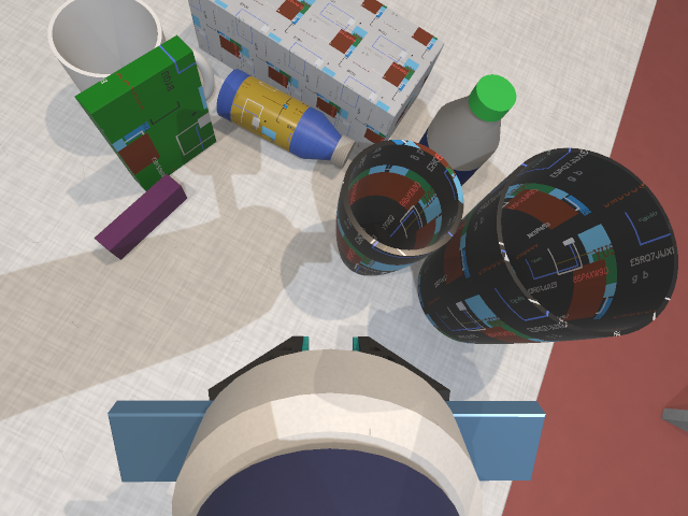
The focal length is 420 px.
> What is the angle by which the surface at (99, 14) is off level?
90 degrees
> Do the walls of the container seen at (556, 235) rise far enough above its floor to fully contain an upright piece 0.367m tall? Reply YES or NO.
NO
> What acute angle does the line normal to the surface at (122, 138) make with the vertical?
90 degrees
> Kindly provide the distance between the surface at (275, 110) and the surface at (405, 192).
0.145m
